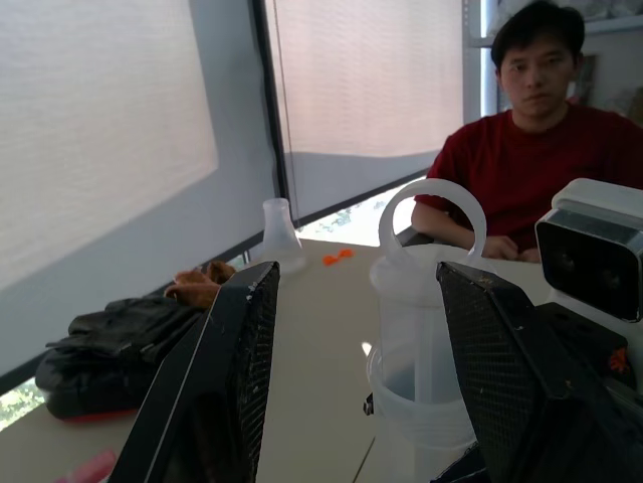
Which of pixel (624, 368) and pixel (575, 57) is the camera farther from?
pixel (575, 57)
Give an estimate of the distance between pixel (273, 41) and pixel (624, 368).
108.3 cm
Camera distance of pixel (273, 41)?
103.9 cm
Quick check: how far is pixel (23, 159) from pixel (174, 57)?
36.9 cm
